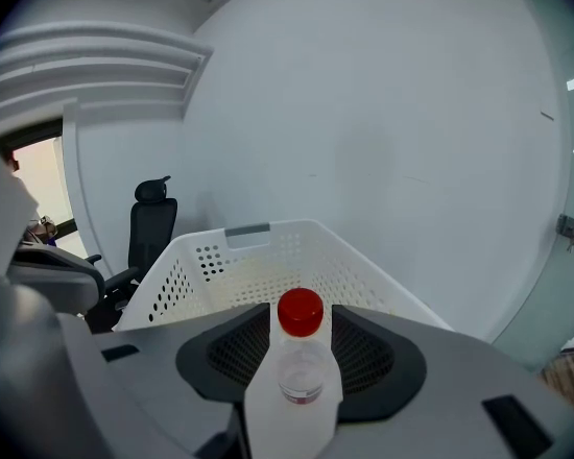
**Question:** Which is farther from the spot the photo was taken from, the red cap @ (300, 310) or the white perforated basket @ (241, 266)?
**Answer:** the white perforated basket

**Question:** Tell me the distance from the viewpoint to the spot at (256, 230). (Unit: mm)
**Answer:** 277 mm

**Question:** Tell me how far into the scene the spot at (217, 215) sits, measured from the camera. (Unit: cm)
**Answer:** 127.3 cm

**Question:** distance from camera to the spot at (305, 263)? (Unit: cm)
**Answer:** 31.9 cm

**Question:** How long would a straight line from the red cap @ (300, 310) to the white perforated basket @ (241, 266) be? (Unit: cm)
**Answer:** 21.4 cm

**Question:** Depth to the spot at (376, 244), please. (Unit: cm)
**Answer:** 64.3 cm

